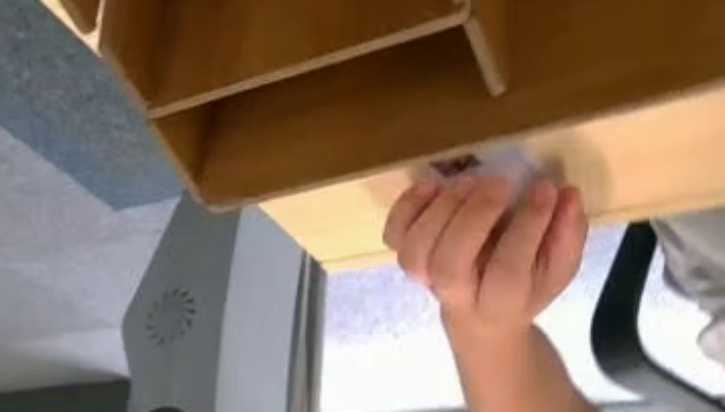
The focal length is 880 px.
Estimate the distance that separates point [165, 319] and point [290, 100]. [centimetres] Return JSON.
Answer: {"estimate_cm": 111}
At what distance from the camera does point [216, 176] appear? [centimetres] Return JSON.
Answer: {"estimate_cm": 26}
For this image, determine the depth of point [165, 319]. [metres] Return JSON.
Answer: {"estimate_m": 1.31}
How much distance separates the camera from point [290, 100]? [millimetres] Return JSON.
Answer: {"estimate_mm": 259}
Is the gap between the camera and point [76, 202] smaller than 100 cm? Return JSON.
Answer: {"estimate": false}
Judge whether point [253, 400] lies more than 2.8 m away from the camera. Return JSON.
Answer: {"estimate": false}
